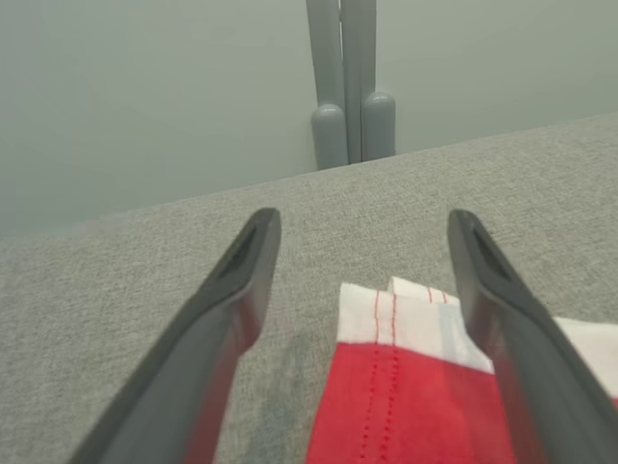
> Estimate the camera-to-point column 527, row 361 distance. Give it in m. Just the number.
0.066
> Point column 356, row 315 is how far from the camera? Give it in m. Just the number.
0.145
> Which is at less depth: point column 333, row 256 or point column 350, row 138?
point column 333, row 256
